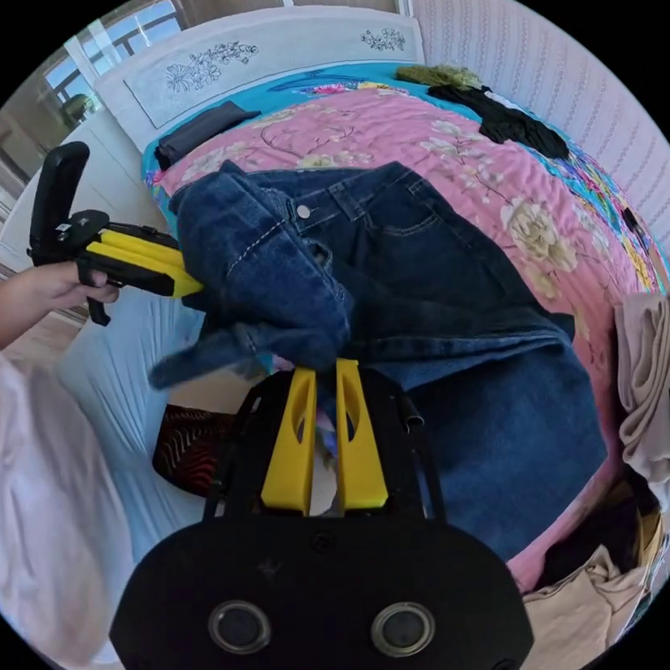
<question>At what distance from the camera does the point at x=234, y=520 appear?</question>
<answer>Approximately 0.041 m.</answer>
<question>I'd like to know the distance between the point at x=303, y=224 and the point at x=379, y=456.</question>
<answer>Approximately 0.289 m.</answer>
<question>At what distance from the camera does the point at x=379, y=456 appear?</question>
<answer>Approximately 0.067 m.</answer>
